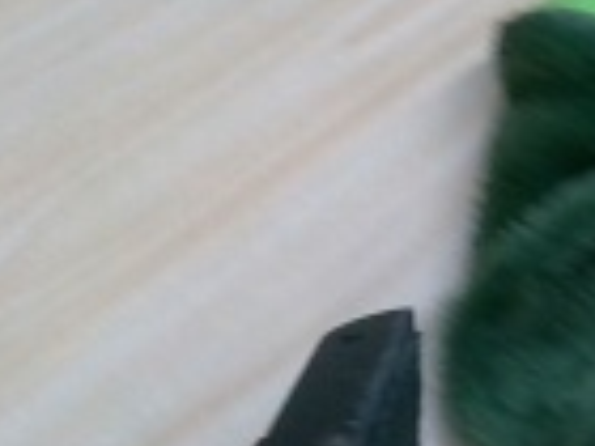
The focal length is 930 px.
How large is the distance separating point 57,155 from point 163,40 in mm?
40

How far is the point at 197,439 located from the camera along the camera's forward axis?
17.2 cm

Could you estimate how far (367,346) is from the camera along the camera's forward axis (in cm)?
9.5

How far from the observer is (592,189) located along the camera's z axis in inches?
6.26

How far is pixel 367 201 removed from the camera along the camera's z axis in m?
0.200

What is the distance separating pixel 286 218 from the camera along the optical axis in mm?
200

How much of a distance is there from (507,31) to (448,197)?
0.119 feet

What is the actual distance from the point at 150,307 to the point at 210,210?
0.026 meters

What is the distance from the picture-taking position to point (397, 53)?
0.747 ft

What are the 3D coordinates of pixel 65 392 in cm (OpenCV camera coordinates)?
(-4.1, 3.2, 18.2)

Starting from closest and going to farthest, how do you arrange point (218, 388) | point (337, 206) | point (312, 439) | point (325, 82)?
1. point (312, 439)
2. point (218, 388)
3. point (337, 206)
4. point (325, 82)

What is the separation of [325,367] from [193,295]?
0.338 ft

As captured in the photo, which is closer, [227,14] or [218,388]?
[218,388]

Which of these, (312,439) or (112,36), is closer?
(312,439)

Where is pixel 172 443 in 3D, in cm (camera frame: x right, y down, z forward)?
(-2.2, 4.0, 17.2)

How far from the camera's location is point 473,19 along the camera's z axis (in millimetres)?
231

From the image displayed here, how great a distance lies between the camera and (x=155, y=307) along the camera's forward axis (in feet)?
0.629

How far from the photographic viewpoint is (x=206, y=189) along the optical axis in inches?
8.24

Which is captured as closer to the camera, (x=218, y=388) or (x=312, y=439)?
(x=312, y=439)

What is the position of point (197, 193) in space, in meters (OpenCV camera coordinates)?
(-0.020, -0.006, 0.209)

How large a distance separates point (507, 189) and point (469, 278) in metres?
0.022

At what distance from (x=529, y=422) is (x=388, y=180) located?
0.228ft

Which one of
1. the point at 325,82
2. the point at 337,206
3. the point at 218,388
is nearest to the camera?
the point at 218,388
